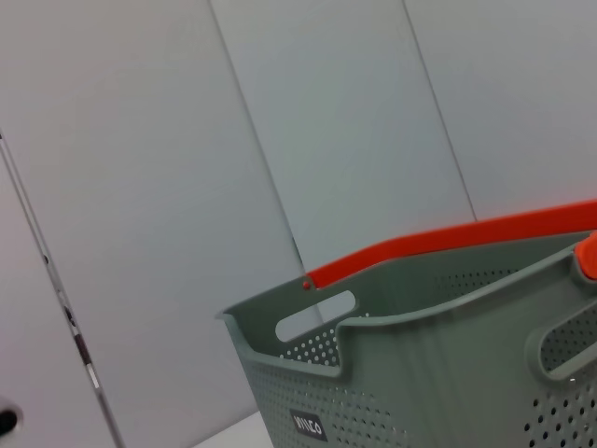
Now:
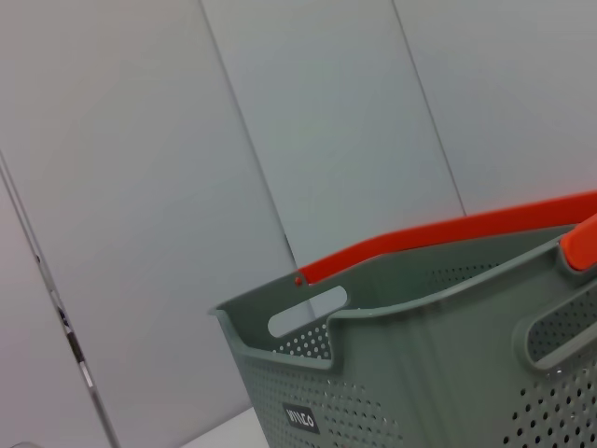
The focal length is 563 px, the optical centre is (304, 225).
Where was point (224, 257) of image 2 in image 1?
[232, 259]
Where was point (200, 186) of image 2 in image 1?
[208, 188]
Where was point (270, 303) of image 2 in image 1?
[278, 308]
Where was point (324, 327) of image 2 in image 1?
[332, 331]
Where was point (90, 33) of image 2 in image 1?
[100, 35]
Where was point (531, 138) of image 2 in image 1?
[544, 143]
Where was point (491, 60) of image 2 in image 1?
[503, 64]
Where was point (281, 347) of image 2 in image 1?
[288, 352]
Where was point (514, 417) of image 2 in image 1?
[526, 428]
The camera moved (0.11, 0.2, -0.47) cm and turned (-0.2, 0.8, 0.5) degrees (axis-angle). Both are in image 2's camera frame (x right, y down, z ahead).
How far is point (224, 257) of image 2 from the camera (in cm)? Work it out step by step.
Match in image 1: (232, 259)
Lens distortion: small
With the camera's turn undone = (232, 259) rotated by (0.2, -0.8, -0.5) degrees = (224, 258)
Disparity in y = 258 − 257 = 1 px, too small to triangulate
Depth ≈ 92.7 cm
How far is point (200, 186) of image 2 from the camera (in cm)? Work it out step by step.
Match in image 1: (208, 188)
Lens distortion: small
With the camera's turn undone = (208, 188) rotated by (0.2, -0.8, -0.5) degrees = (200, 187)
Disparity in y = 187 − 186 = 1 px, too small to triangulate
Depth ≈ 92.1 cm
